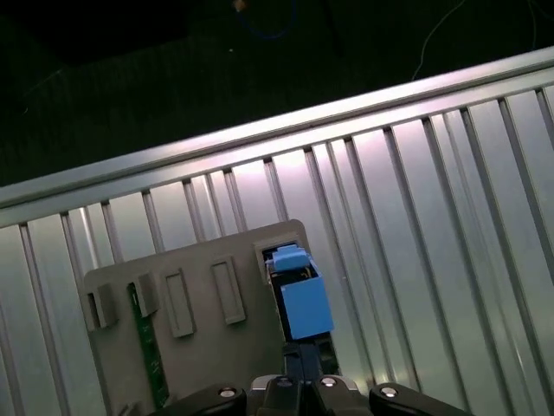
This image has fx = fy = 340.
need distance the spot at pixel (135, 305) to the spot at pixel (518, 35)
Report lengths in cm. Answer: I get 148.5cm.
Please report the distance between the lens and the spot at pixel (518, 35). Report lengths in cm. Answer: 118.1cm.
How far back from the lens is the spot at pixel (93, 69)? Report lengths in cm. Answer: Approximately 113.1cm.
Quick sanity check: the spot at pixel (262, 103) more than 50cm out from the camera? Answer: Yes
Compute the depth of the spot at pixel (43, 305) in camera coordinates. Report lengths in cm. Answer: Roughly 31.2cm.
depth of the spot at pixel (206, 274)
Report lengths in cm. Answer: I'd estimate 31.0cm.
